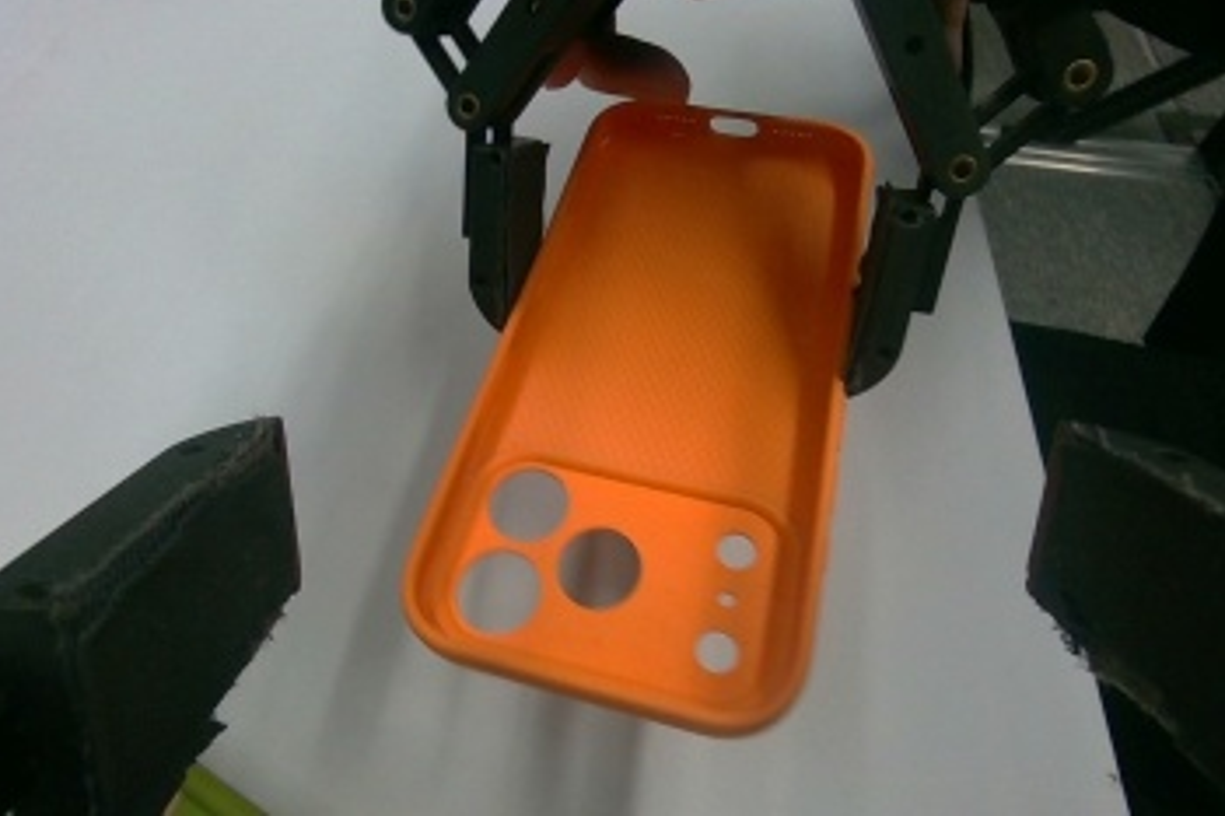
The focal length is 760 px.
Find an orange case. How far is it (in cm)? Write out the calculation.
Position in the image: (659, 408)
Edges: (498, 351), (838, 449)
Span in the image = sqrt((838 - 498)^2 + (449 - 351)^2) = 354 px
Actual span: about 7.5 cm
Distance from the camera = focal length * actual span / span in the image = 760 * 7.5 / 354 = 16.1 cm
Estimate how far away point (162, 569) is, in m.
0.063
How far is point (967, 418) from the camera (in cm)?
24.6
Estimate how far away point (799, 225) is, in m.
0.189
